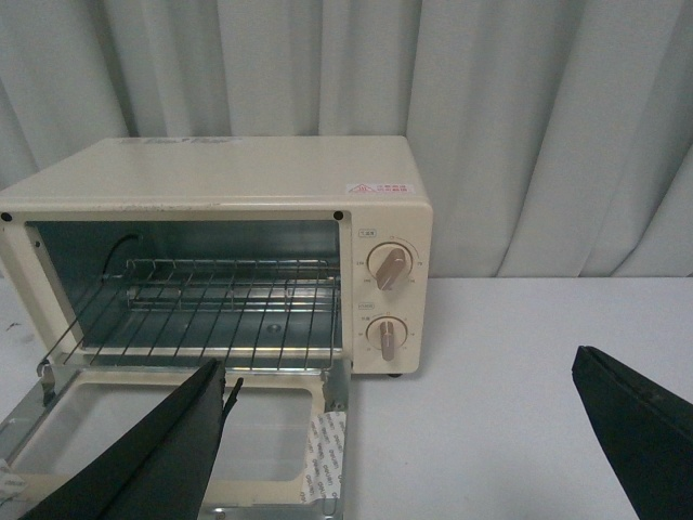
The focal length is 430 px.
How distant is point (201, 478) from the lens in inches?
3.42

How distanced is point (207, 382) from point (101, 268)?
42.1 centimetres

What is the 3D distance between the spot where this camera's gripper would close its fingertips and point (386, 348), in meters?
0.289

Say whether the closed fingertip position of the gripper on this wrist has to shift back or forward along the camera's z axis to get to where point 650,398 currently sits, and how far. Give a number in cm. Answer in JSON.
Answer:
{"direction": "back", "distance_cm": 2.2}

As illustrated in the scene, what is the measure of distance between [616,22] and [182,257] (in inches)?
20.77

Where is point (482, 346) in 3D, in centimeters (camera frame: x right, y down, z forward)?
(15.3, 9.2, 48.9)

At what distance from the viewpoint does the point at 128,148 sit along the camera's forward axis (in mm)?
454

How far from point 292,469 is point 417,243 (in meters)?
0.214

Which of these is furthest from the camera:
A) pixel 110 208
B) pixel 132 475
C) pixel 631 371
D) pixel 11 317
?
pixel 11 317

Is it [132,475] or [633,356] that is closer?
[132,475]

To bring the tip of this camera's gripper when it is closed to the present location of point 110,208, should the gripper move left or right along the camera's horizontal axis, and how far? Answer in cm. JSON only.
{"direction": "left", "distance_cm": 18.9}

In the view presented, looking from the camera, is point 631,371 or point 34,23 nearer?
point 631,371

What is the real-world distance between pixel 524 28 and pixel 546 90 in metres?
0.071

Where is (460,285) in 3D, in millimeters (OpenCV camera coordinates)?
(156, 28, 592)

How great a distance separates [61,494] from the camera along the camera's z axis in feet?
0.206

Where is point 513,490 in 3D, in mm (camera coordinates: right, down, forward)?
(133, 180, 343)

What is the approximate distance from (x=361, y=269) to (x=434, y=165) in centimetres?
21.8

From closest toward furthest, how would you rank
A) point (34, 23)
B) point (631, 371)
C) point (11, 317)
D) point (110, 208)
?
point (631, 371) → point (110, 208) → point (34, 23) → point (11, 317)

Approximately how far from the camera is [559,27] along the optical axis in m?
0.438

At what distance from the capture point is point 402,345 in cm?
39.4

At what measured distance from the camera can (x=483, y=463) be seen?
1.191 ft

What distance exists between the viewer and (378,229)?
333 mm

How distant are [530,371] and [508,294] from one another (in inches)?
5.61

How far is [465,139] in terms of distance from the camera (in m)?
0.492

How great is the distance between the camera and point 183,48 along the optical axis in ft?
1.465

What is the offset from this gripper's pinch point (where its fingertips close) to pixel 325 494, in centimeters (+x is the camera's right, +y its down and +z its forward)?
(-2.4, 14.8, 21.8)
